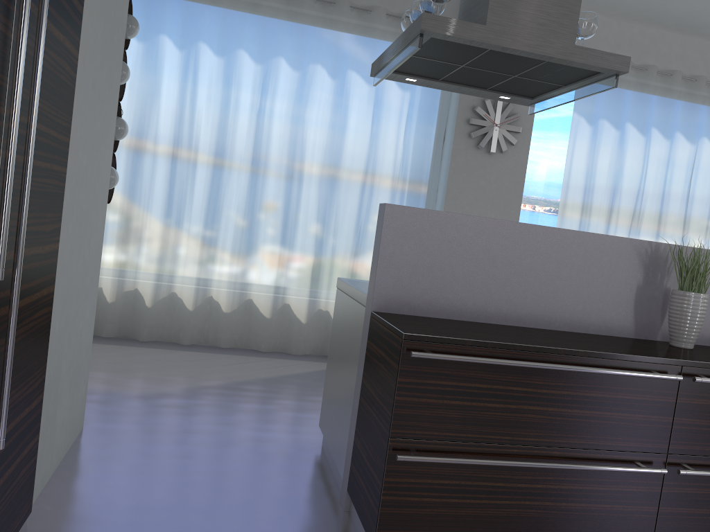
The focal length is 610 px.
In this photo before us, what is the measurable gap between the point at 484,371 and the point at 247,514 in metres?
1.12

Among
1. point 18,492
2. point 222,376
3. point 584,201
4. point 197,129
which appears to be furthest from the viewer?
point 584,201

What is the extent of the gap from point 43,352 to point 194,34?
3.82m

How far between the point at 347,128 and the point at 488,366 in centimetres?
370

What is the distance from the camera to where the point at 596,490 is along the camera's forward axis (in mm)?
2274

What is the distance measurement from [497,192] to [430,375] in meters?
3.86

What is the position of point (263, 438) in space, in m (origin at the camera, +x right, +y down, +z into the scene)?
(-0.49, 0.93, 3.30)

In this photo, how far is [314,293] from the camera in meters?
5.44

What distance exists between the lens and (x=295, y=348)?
5.43m

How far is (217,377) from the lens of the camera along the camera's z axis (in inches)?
173

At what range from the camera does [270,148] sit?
17.4 ft

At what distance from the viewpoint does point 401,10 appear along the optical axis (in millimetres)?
5484

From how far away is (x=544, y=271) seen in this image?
2.67 metres

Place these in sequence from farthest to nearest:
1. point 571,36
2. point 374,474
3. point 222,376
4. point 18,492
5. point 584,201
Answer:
point 584,201
point 222,376
point 571,36
point 374,474
point 18,492

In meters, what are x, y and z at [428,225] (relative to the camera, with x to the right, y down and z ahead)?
(0.31, -0.17, 2.55)

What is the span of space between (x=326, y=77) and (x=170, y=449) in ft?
11.5

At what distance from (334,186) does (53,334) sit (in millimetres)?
3412

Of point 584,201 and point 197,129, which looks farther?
point 584,201

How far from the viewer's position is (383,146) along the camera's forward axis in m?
5.50

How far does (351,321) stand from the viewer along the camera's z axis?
9.38 feet

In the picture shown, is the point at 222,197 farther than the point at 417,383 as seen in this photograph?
Yes

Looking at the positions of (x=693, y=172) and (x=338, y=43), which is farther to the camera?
(x=693, y=172)

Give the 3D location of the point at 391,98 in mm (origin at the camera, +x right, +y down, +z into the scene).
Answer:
(324, -1498, 5478)
